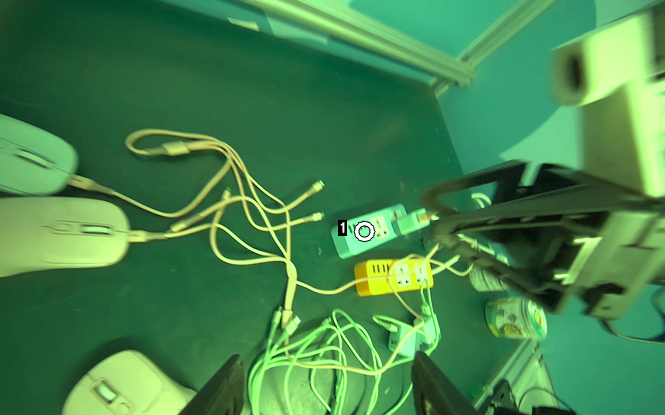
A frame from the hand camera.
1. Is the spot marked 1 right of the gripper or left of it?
right
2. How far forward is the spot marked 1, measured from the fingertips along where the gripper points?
around 25.8 cm
